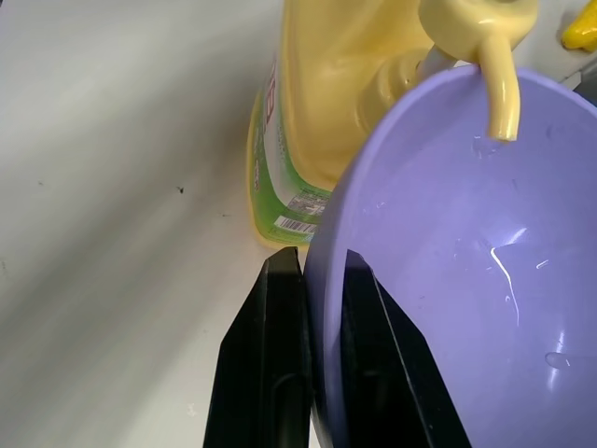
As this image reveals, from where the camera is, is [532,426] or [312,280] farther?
[532,426]

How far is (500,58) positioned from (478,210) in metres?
0.07

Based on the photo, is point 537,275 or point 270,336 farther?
point 537,275

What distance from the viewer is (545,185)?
135mm

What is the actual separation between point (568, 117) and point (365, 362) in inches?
4.26

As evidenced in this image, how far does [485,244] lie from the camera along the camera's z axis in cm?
14.1

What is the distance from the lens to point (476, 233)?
0.14 meters

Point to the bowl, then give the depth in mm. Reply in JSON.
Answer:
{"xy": [465, 307], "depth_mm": 137}

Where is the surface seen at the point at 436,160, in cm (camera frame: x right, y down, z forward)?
(4.7, -2.1, 12.0)

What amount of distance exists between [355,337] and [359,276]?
16mm

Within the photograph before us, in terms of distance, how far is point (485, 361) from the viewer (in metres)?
0.14

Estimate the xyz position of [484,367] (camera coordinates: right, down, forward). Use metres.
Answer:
(0.072, 0.054, 0.137)

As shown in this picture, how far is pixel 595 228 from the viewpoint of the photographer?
0.14 meters

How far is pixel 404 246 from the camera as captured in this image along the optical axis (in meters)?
0.13

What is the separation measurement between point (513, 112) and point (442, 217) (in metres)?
0.05

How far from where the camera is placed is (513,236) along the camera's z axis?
14.4cm

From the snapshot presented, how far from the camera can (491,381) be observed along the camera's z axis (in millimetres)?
137

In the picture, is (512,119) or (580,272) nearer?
(512,119)
